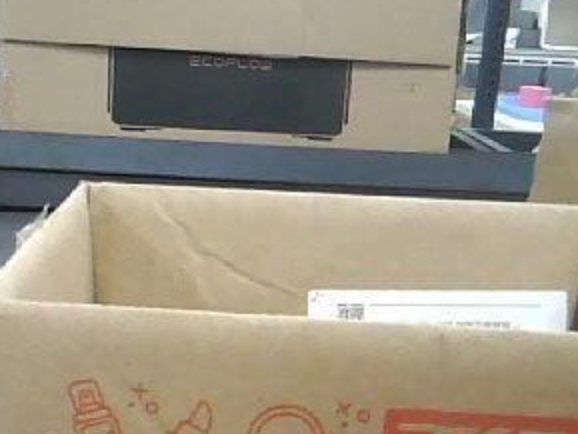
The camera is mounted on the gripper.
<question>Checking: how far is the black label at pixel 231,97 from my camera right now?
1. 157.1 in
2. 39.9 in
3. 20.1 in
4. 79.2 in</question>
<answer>2</answer>
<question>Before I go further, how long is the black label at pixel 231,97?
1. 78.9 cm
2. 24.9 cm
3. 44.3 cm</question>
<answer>2</answer>
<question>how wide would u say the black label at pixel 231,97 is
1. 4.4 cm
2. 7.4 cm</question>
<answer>2</answer>
